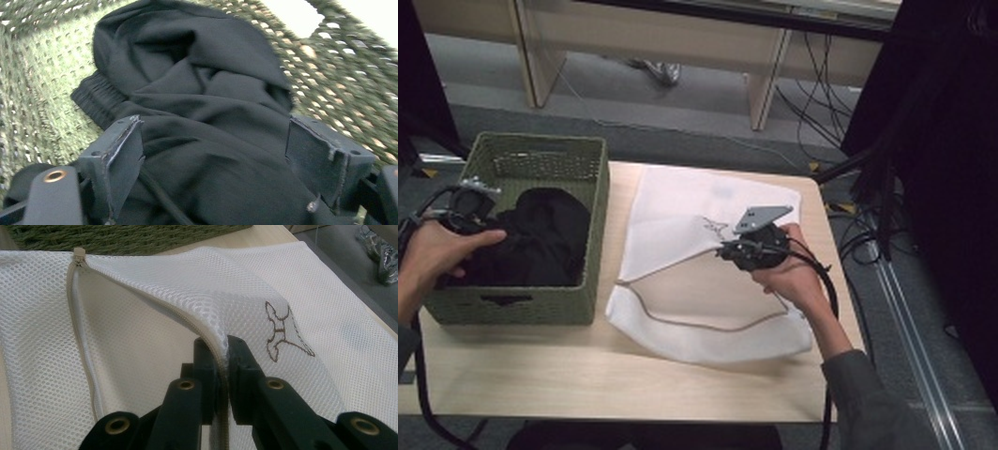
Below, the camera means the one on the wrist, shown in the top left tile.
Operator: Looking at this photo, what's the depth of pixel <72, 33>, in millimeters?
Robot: roughly 267 millimeters
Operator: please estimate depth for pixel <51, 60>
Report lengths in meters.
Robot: roughly 0.250 meters
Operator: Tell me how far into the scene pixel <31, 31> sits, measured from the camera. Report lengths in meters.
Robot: roughly 0.265 meters
